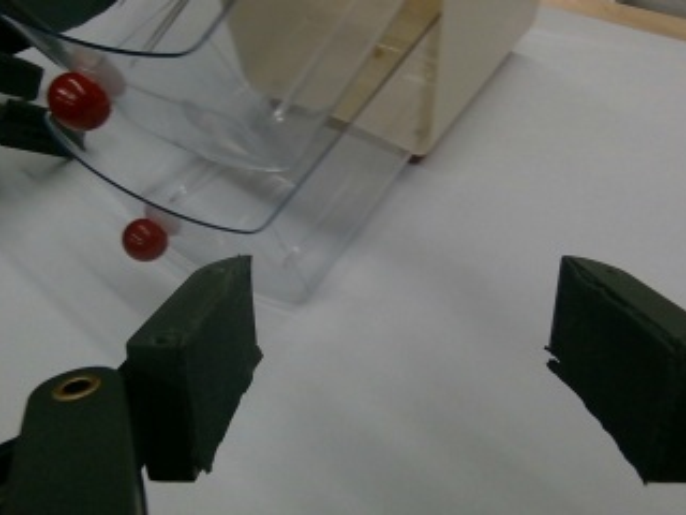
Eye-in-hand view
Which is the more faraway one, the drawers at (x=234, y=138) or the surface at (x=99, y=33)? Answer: surface at (x=99, y=33)
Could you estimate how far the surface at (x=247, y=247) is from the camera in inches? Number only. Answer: 8.8
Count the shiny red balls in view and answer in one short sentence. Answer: There are two shiny red balls in view.
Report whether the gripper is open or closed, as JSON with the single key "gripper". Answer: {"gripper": "open"}
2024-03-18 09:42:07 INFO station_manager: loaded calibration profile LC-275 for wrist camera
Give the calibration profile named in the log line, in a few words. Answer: Profile LC-275
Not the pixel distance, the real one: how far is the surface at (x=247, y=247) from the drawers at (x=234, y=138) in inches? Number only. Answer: 3.4
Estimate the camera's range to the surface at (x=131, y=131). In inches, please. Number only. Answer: 11.3
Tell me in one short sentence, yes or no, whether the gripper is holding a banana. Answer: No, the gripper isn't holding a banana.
